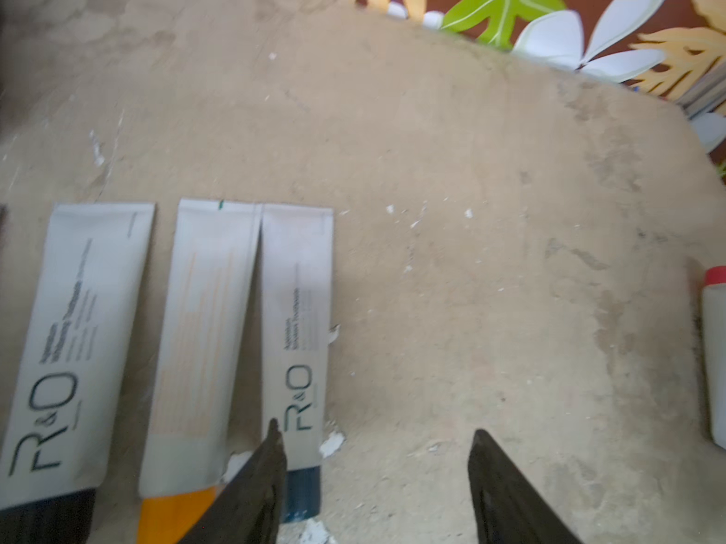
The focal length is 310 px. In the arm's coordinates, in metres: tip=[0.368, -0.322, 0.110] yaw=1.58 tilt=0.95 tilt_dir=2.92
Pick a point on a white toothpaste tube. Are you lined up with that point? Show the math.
White toothpaste tube: at (297, 229)
Spot straight below the gripper: (331, 441)
Offset right in the image ≈ -0.033 m
Offset up in the image ≈ 0.122 m
Image right, in the arm's axes = (cos(yaw), sin(yaw)) = (cos(1.58), sin(1.58)) = (-0.009, 1.000)
Image up, in the arm's axes = (-sin(yaw), cos(yaw)) = (-1.000, -0.009)
Move = offset right × image right + offset up × image up = -0.033 × (-0.009, 1.000) + 0.122 × (-1.000, -0.009) = (-0.122, -0.034) m
New position = tip + move = (0.368, -0.322) + (-0.122, -0.034) = (0.246, -0.356) m
Distance to move = √((-0.122)² + (-0.034)²) = 0.127 m
Lined up (within 0.02 m)? 0.127 ≥ 0.02, so no
